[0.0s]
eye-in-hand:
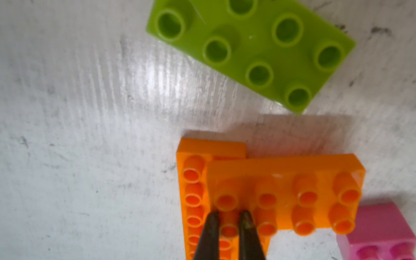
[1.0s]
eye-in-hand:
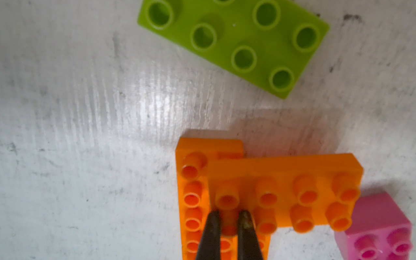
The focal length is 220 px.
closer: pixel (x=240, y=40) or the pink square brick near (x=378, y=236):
pixel (x=240, y=40)
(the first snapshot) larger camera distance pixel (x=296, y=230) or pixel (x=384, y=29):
pixel (x=296, y=230)
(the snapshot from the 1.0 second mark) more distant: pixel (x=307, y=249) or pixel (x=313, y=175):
pixel (x=307, y=249)
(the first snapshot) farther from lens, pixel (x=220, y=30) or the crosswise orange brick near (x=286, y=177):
the crosswise orange brick near (x=286, y=177)
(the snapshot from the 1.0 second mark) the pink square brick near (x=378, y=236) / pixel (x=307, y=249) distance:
0.05 meters
